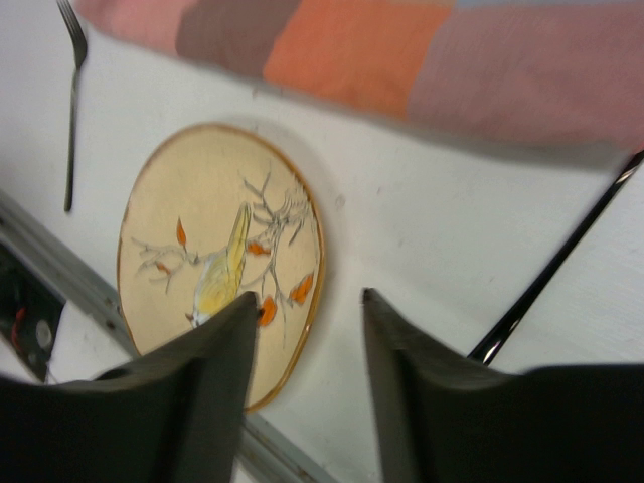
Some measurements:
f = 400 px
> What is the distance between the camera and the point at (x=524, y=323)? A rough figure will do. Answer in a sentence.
It's about 0.19m away.
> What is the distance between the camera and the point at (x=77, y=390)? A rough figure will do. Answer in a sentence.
It's about 0.04m away.
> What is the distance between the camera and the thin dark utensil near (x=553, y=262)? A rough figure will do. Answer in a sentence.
It's about 0.19m away.
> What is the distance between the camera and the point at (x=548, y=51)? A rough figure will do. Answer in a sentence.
It's about 0.17m away.
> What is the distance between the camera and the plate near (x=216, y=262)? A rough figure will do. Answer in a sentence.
It's about 0.29m away.
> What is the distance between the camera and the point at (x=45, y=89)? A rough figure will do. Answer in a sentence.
It's about 0.46m away.
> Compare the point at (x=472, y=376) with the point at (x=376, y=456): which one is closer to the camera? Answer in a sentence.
The point at (x=472, y=376) is closest.
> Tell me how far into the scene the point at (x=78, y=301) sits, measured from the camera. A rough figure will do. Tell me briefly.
Somewhere near 0.41m.
